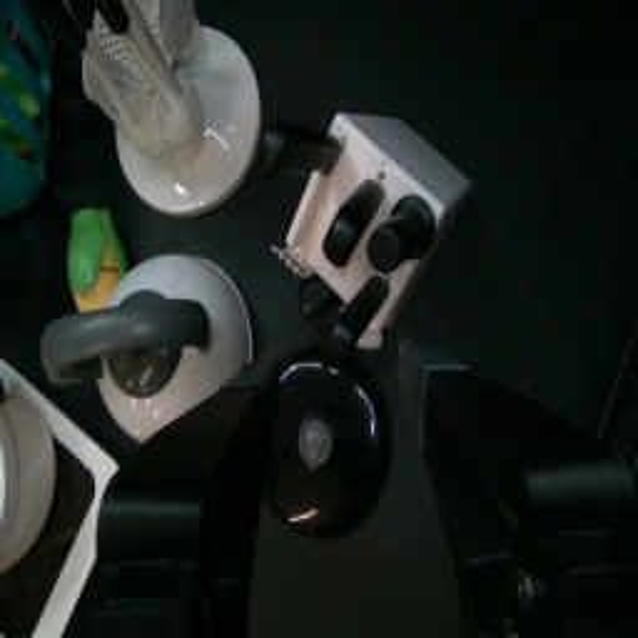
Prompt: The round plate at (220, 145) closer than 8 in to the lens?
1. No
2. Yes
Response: 1

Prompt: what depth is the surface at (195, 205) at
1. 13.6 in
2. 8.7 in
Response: 1

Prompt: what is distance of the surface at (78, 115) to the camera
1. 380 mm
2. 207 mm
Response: 1

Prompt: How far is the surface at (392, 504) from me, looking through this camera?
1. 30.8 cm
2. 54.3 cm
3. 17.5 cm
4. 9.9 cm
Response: 1

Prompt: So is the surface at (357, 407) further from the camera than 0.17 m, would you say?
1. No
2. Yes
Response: 2

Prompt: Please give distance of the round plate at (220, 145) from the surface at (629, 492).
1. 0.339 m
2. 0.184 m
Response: 1

